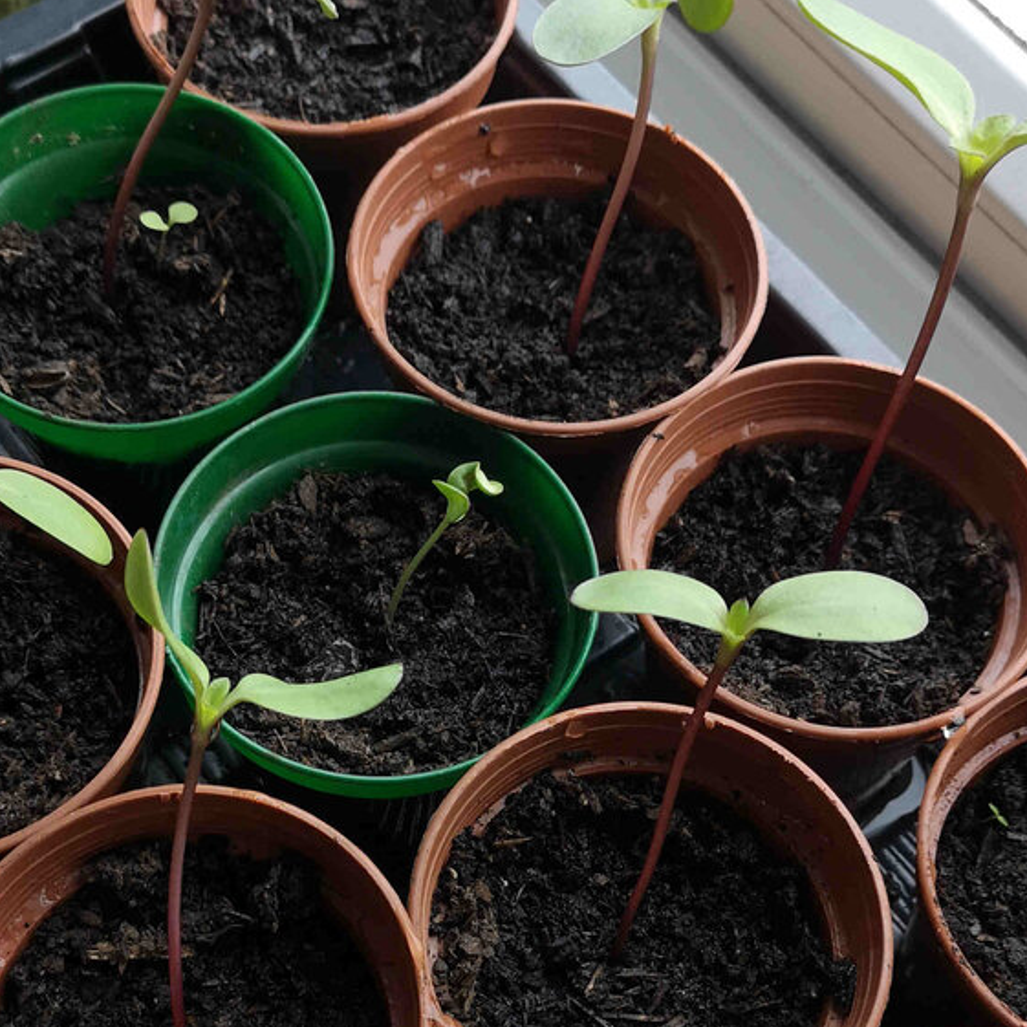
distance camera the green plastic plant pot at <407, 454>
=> Around 0.464m.
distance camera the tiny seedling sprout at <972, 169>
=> Around 0.384m.
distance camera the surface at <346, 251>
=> Around 0.487m.
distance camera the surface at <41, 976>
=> Around 0.406m.
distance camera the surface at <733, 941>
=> Around 0.415m.
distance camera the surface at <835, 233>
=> Around 0.534m.
